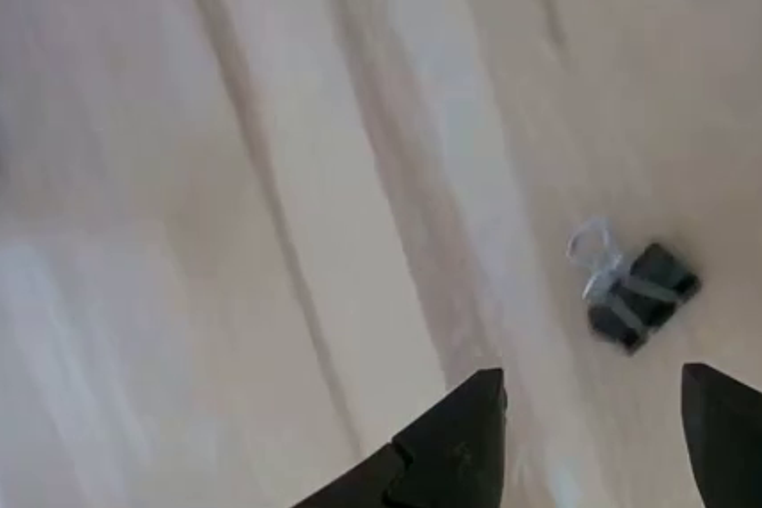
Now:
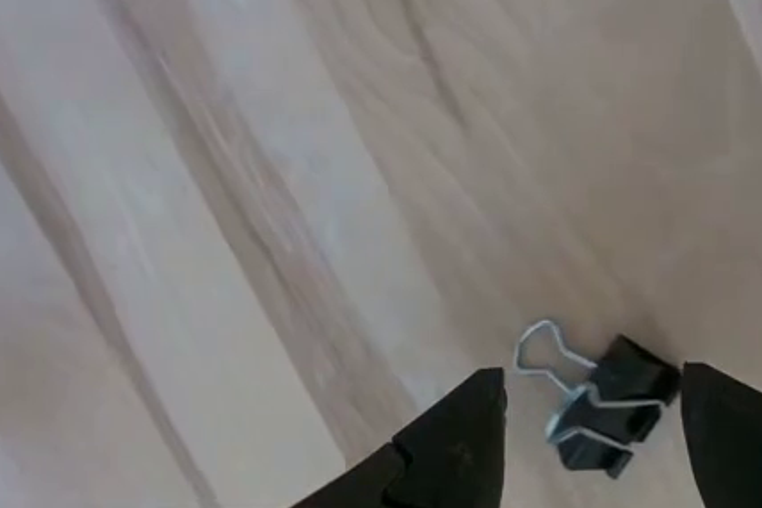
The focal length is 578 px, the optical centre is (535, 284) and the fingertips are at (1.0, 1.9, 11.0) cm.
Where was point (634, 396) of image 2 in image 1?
[659, 286]
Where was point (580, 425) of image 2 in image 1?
[613, 295]
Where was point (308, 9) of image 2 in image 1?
out of view
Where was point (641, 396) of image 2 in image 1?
[665, 287]
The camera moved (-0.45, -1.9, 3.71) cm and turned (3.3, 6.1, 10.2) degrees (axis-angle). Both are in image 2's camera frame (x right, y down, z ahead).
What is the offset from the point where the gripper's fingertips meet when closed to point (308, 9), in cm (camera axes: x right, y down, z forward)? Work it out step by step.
In image 1: out of view, so can't triangulate
Estimated depth ~ 14.1 cm
Right of the camera = (x - centre x) * depth / focal length = (308 - 535) * 14.1 / 578 = -5.5 cm
Down from the camera = (y - centre y) * depth / focal length = (9 - 284) * 14.1 / 578 = -6.7 cm
From the fingertips = (right, down, depth) - fingertips = (-5.5, -6.7, 14.1) - (1.0, 1.9, 11.0) = (-6.5, -8.6, 3.1) cm
Is that point where the fingertips would close? no
